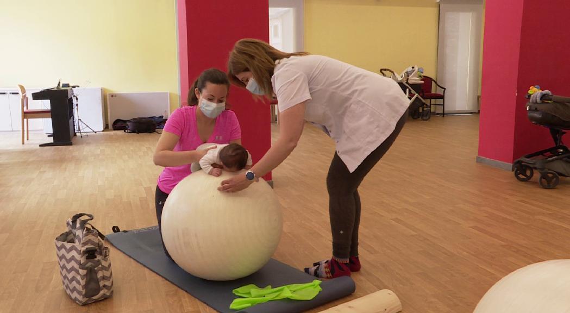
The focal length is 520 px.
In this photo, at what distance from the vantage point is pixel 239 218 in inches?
90.7

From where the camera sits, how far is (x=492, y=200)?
4.13 m

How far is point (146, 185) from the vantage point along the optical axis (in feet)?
16.4

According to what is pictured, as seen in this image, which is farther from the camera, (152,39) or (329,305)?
(152,39)

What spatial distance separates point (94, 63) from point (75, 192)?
5924mm

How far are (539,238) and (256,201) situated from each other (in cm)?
190

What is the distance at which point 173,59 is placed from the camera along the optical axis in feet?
34.4

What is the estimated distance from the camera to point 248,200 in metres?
2.35

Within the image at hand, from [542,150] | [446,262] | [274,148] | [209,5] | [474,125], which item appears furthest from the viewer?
[474,125]

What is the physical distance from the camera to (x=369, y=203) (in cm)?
415

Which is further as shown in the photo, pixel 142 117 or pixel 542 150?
pixel 142 117

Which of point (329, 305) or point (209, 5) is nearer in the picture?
point (329, 305)

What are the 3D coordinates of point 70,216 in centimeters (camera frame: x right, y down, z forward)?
(-161, 45, 391)

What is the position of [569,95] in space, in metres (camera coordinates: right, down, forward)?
(2.93, -0.63, 5.38)

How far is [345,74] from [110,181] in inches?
139

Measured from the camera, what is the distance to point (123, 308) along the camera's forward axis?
7.66 feet

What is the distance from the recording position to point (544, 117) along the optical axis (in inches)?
181

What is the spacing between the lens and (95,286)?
238 centimetres

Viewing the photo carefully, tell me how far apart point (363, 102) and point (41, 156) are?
5.73m

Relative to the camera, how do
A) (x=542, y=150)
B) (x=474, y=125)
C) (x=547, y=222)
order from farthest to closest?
(x=474, y=125), (x=542, y=150), (x=547, y=222)

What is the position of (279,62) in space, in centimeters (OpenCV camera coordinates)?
(-3, -40, 223)

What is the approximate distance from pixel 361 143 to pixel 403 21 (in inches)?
389

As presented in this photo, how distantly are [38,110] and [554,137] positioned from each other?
23.1 feet
